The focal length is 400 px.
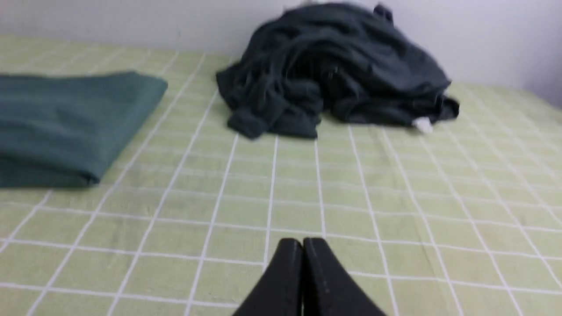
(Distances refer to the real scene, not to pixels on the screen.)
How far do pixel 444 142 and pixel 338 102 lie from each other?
0.485 feet

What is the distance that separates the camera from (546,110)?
648 mm

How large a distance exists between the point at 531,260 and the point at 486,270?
5.0cm

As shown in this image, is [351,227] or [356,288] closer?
[356,288]

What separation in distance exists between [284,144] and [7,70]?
1.393 feet

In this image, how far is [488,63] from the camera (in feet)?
2.392

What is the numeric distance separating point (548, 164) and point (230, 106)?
40.8 cm

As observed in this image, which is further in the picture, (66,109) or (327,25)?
(327,25)

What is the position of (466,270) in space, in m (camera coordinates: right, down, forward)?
(0.145, 0.086, 0.328)

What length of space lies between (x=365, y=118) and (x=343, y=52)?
10.2cm

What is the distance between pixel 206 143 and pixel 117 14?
0.387m

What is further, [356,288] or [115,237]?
[115,237]

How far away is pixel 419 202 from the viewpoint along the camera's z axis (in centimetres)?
40.5

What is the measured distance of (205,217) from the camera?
35.4 cm

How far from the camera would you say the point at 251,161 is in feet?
1.445

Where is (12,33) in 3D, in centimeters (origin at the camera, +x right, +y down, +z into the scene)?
(-49.6, -23.6, 71.2)

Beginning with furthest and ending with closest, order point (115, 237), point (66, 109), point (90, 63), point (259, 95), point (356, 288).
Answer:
1. point (90, 63)
2. point (259, 95)
3. point (66, 109)
4. point (115, 237)
5. point (356, 288)

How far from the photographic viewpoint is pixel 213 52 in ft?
2.409

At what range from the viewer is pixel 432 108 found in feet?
1.713

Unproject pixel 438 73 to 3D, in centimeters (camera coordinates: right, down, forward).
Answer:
(20.0, -12.4, 53.6)

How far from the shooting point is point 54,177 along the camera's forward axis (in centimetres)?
34.6

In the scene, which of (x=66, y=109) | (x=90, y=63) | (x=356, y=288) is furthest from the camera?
(x=90, y=63)

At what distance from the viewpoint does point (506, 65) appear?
729mm
